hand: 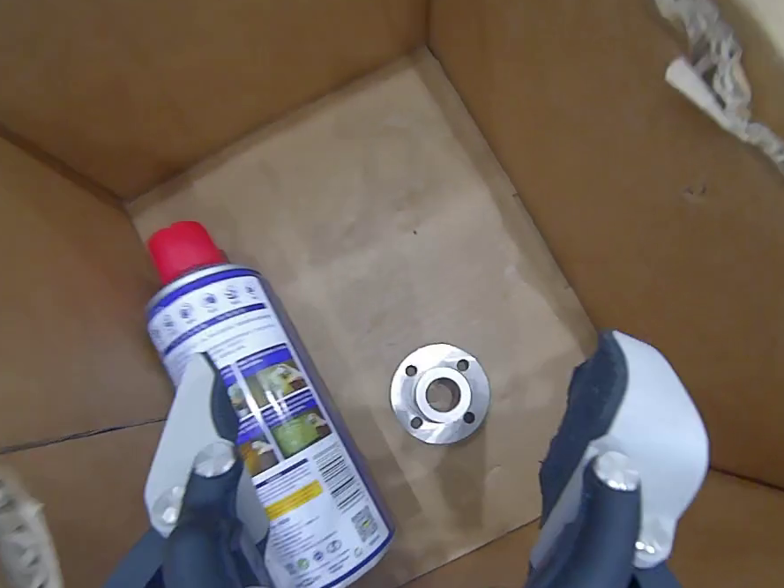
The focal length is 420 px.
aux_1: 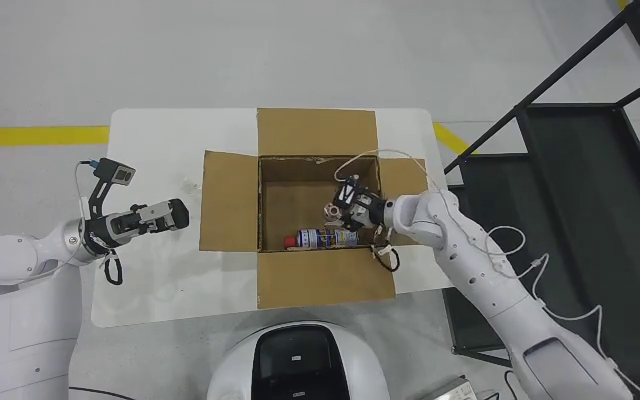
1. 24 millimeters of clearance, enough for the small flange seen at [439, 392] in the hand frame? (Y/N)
N
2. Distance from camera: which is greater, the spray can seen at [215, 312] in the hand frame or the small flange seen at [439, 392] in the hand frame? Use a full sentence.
As for the spray can seen at [215, 312] in the hand frame and the small flange seen at [439, 392] in the hand frame, the farther away is the small flange.
